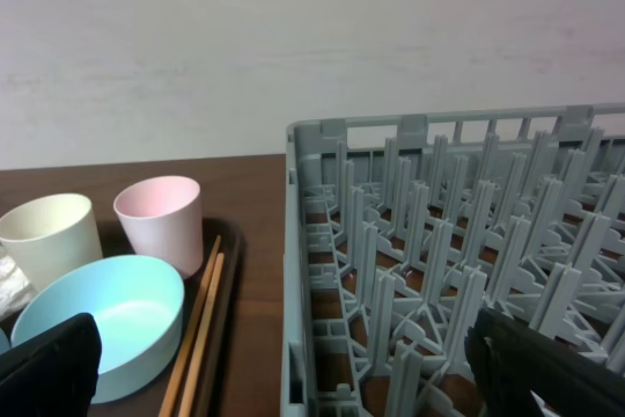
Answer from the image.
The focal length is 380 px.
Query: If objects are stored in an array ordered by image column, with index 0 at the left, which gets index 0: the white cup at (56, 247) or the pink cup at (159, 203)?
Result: The white cup.
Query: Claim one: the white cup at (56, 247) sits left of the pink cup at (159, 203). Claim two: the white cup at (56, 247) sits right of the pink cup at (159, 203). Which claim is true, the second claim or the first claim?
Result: The first claim.
